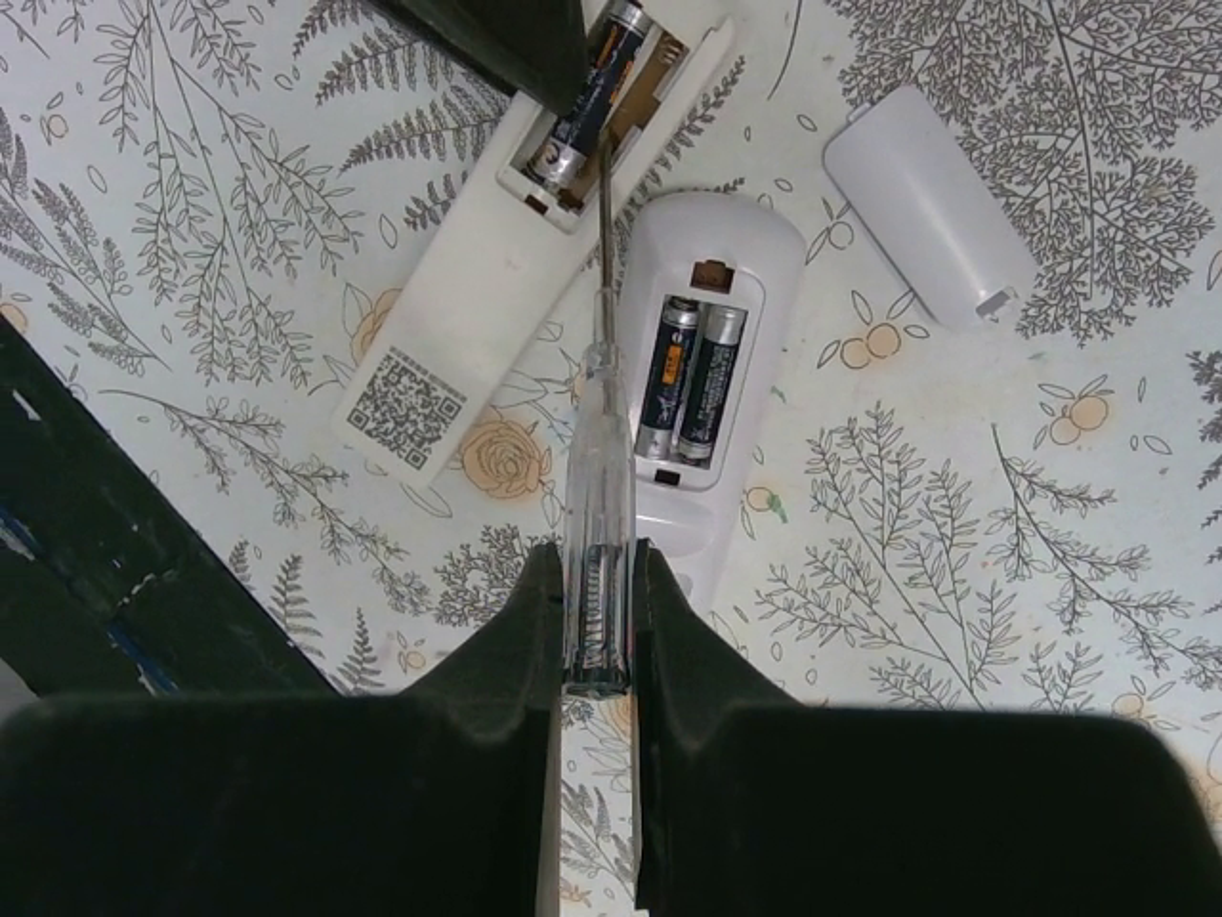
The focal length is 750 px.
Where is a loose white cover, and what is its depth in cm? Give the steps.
Pixel: (932, 201)
Endpoints: (861, 115), (1000, 312)
Span in pixels = √((1000 − 861)² + (312 − 115)²) = 241 px
Real span ≈ 6.1 cm
Depth = focal length × real span / span in pixels = 750 × 6.1 / 241 = 19.0 cm
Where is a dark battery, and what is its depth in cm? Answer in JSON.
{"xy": [577, 125], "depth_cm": 17.7}
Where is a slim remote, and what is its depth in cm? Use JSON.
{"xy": [468, 306], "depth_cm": 19.8}
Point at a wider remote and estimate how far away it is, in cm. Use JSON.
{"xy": [709, 239], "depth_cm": 18.5}
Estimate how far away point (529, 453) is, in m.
0.235
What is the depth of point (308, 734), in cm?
3.3
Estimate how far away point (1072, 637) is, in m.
0.235
